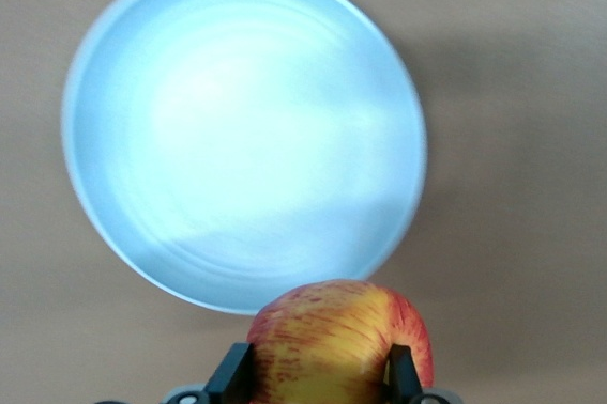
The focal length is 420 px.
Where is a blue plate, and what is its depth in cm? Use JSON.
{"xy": [243, 134], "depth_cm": 24.8}
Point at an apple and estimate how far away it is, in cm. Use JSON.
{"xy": [322, 340], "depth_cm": 13.6}
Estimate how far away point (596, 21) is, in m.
0.241
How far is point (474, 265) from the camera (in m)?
0.292
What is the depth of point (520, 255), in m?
0.292
